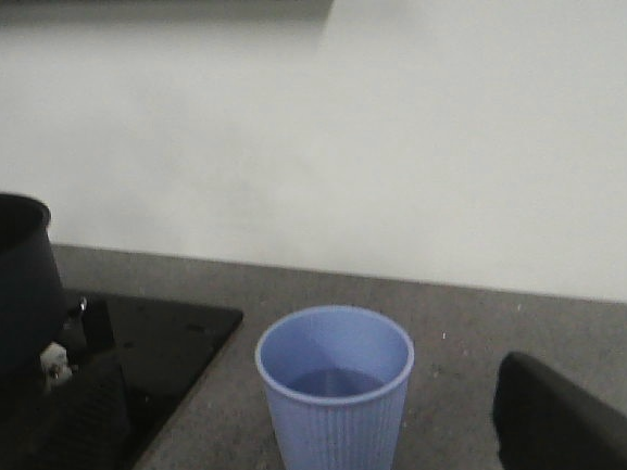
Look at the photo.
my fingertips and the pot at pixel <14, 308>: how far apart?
approx. 274 mm
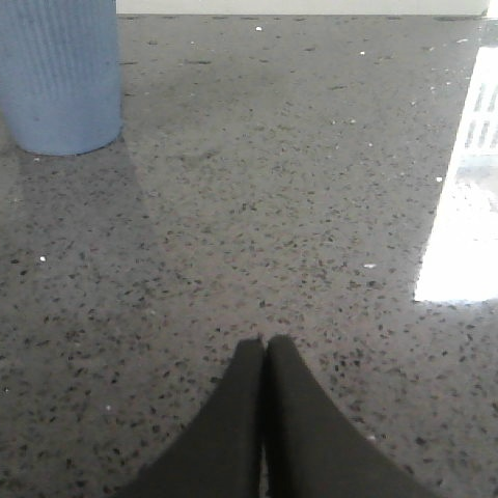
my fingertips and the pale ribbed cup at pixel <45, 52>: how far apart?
approx. 191 mm
